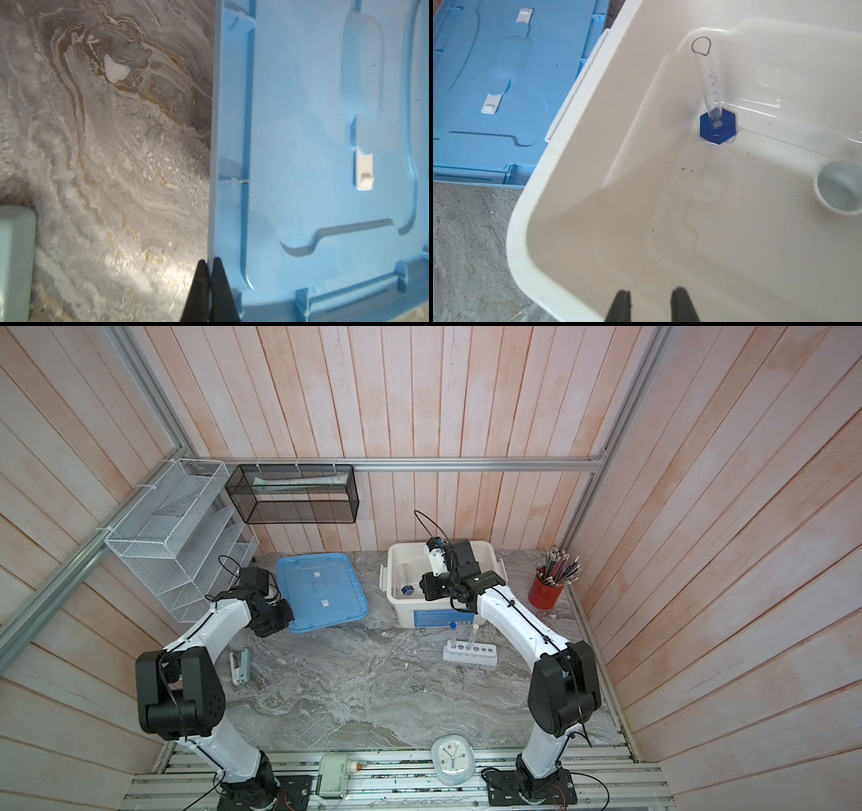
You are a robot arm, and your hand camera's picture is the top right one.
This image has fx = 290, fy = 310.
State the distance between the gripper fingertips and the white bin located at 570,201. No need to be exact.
approximately 4 inches

